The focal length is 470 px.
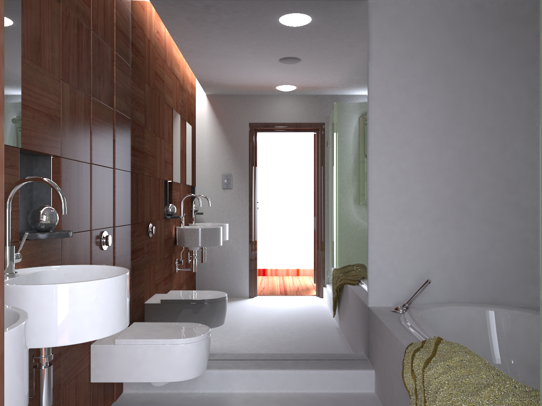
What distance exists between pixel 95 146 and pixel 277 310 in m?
1.41

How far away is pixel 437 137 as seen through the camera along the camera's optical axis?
287cm

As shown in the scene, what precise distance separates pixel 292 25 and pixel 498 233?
1.79m

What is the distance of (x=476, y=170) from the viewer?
9.41 feet

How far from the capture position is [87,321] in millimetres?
1291

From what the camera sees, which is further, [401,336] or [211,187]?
[211,187]

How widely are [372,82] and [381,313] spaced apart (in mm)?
1381

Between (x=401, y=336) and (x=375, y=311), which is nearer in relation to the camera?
(x=401, y=336)

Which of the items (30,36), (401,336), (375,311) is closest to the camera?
(30,36)

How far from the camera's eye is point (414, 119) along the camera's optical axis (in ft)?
9.41

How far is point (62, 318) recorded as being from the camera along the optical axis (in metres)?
1.25

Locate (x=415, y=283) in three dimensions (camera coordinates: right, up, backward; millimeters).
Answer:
(884, -493, -2867)

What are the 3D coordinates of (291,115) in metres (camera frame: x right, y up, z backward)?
(0.12, 0.53, -2.84)

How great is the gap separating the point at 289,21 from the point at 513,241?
191 centimetres

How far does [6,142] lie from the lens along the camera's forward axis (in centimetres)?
151

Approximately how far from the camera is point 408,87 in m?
2.87

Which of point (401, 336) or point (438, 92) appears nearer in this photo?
point (401, 336)

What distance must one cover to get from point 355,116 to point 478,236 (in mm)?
1045

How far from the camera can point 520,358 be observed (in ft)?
8.37

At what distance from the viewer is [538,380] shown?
8.03 ft

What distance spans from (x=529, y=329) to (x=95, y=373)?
7.41 ft

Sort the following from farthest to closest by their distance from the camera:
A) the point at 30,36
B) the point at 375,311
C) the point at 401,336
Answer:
1. the point at 375,311
2. the point at 401,336
3. the point at 30,36

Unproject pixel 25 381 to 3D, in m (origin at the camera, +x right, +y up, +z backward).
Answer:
(-0.45, -0.33, -0.86)
